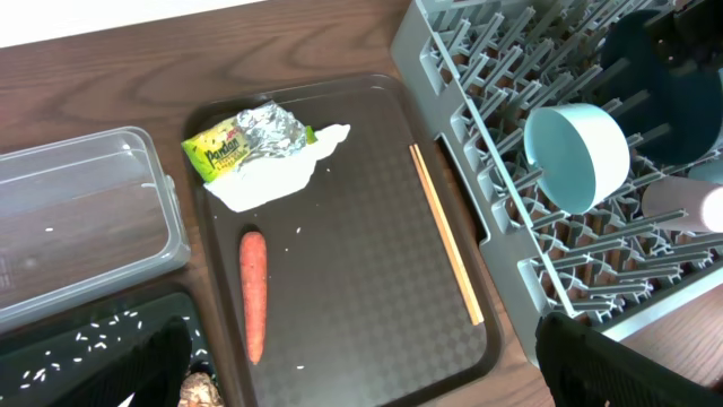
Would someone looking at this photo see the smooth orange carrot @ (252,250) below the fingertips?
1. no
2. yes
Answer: 1. no
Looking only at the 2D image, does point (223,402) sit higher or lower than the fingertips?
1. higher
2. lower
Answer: 2. lower
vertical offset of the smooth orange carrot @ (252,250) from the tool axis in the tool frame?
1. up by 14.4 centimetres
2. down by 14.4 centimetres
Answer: 2. down by 14.4 centimetres
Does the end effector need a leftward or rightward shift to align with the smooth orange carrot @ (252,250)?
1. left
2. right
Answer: 1. left
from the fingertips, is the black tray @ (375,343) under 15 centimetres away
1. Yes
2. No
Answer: 2. No
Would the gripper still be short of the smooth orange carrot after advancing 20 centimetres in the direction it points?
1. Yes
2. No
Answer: 1. Yes
